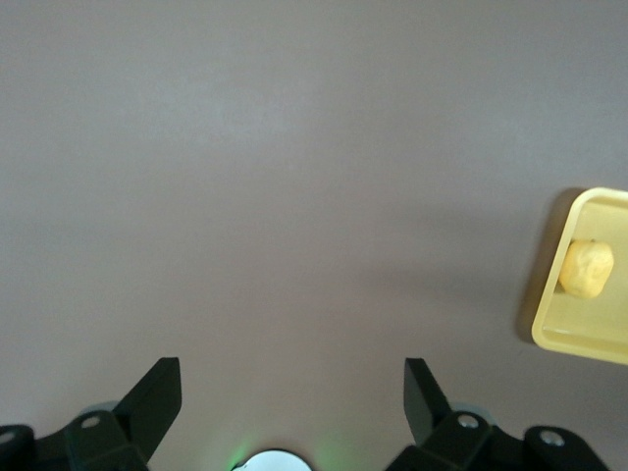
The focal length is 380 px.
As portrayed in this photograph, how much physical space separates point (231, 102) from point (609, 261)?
0.610 m

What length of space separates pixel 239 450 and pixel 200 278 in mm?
342

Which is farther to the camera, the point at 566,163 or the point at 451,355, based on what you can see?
the point at 451,355

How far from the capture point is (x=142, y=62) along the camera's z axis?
0.578m

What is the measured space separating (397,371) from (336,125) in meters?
0.421

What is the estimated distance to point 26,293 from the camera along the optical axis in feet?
2.227

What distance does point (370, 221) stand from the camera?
603mm

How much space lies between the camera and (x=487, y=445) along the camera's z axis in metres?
0.097

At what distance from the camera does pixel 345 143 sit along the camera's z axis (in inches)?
22.90

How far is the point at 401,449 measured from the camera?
0.680m

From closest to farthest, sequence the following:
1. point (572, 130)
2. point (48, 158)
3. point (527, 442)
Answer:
point (527, 442), point (572, 130), point (48, 158)

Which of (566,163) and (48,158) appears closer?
(566,163)

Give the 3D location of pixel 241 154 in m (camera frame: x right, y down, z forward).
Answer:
(-0.118, -0.134, 0.597)

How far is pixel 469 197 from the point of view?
1.915 feet

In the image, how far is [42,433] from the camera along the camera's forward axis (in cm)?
73.9

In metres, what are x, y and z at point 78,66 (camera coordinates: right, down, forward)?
(-0.370, -0.270, 0.586)

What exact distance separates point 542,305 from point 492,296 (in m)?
0.077
